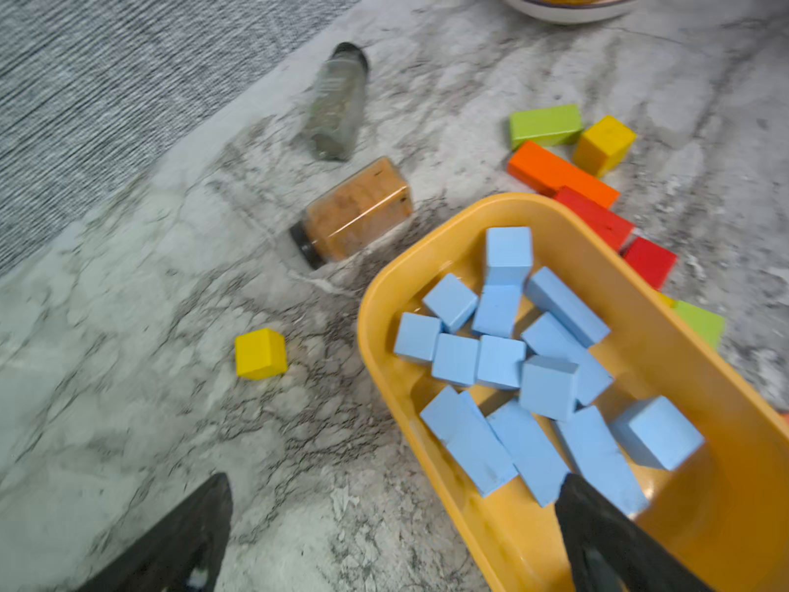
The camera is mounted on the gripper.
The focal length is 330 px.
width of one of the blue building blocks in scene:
3 cm
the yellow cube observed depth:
26 cm
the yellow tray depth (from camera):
18 cm
